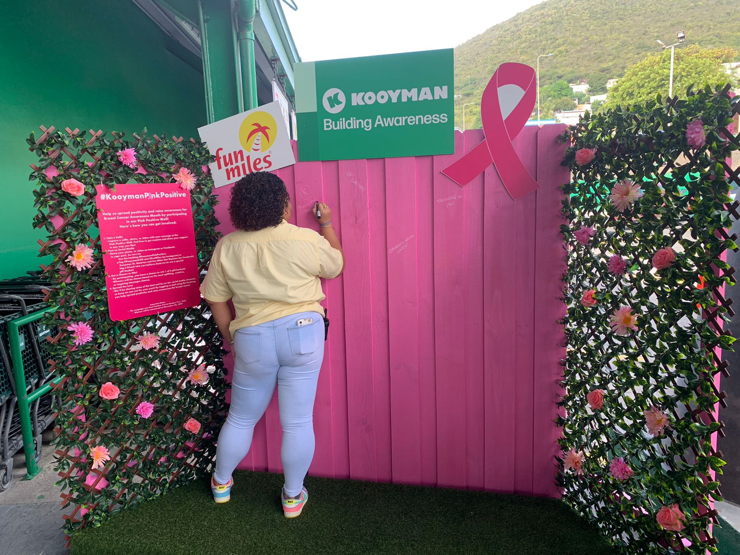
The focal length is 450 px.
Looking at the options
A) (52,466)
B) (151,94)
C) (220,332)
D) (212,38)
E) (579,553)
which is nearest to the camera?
(579,553)

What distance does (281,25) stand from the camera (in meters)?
6.45

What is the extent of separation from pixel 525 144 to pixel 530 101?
8.0 inches

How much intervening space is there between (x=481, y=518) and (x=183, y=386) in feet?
5.83

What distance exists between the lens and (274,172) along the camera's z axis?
2.48m

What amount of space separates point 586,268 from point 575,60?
78983mm

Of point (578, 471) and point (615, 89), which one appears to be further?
point (615, 89)

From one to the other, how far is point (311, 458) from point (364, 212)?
1.31m

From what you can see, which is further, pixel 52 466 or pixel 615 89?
pixel 615 89

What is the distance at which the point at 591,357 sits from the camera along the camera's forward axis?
2059mm

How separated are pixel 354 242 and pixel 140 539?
1796 mm

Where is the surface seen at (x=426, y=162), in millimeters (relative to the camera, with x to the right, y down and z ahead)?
(291, -595, 2342)

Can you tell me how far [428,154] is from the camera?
2.32 m

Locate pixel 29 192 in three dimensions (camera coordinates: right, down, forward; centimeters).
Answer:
(-293, -73, 390)

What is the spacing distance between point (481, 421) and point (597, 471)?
0.60 m

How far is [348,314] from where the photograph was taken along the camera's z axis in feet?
8.26

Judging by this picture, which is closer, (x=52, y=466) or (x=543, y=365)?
(x=543, y=365)

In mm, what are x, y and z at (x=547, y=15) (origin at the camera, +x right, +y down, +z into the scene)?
(28071, -41286, 71438)

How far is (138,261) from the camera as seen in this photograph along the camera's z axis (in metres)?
2.29

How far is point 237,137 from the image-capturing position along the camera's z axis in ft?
8.18

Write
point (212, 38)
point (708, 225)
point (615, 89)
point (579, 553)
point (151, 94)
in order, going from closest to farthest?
1. point (708, 225)
2. point (579, 553)
3. point (212, 38)
4. point (151, 94)
5. point (615, 89)

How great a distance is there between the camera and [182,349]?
2.57 m

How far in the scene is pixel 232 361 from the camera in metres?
2.68
